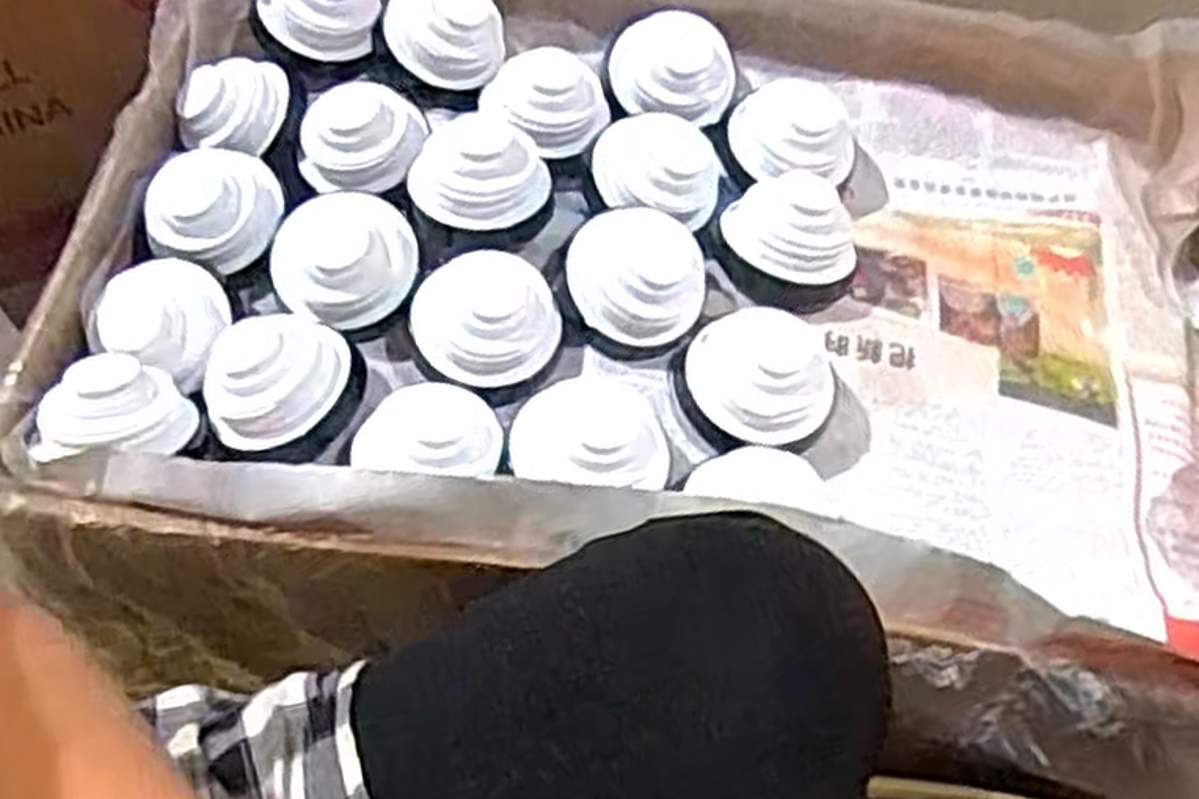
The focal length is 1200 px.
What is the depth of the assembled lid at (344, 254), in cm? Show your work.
Opposite edges: (269, 262), (420, 262)
True size ≈ 8.5 cm
Size in pixels = 420 - 269 = 151 px
Distance from the camera = focal length * true size / size in pixels = 1200 * 8.5 / 151 = 67.5 cm
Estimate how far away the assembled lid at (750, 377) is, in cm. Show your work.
Opposite edges: (680, 379), (836, 379)
True size ≈ 8.5 cm
Size in pixels = 836 - 680 = 156 px
Distance from the camera = focal length * true size / size in pixels = 1200 * 8.5 / 156 = 65.4 cm
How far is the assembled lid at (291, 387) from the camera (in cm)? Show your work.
Opposite edges: (202, 383), (361, 383)
True size ≈ 8.4 cm
Size in pixels = 361 - 202 = 159 px
Distance from the camera = focal length * true size / size in pixels = 1200 * 8.4 / 159 = 63.4 cm
